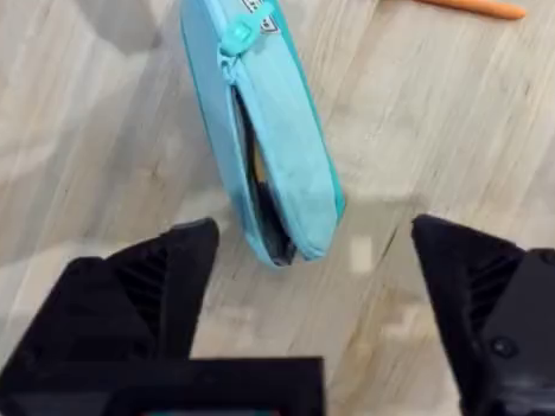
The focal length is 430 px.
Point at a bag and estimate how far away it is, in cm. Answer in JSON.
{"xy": [276, 168], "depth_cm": 28.4}
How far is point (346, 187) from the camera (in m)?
0.373
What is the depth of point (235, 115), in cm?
27.7
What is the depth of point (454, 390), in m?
0.389
